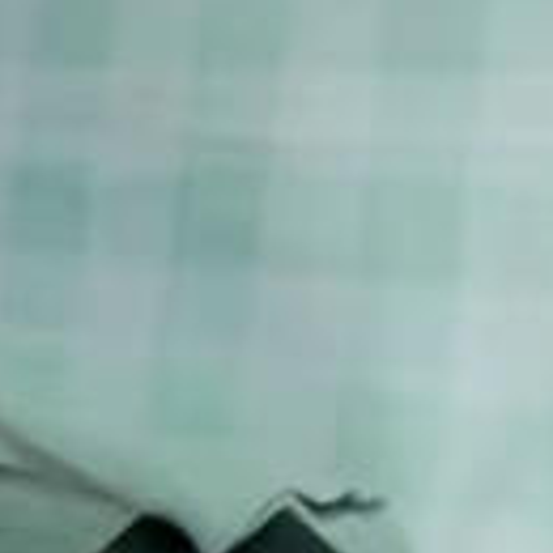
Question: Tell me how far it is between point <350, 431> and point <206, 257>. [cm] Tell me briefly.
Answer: Close to 9.2 centimeters.

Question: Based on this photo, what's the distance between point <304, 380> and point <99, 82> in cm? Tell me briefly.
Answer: It comes to 15.8 centimeters.

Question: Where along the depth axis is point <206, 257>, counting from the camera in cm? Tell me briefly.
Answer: Somewhere near 40.0 centimeters.

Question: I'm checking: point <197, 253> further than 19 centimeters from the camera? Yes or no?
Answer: Yes

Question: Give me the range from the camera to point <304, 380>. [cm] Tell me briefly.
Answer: I'd say 38.5 centimeters.

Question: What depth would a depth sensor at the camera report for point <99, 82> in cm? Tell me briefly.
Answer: About 42.3 centimeters.

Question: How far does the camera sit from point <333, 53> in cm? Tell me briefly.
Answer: About 39.4 centimeters from the camera.

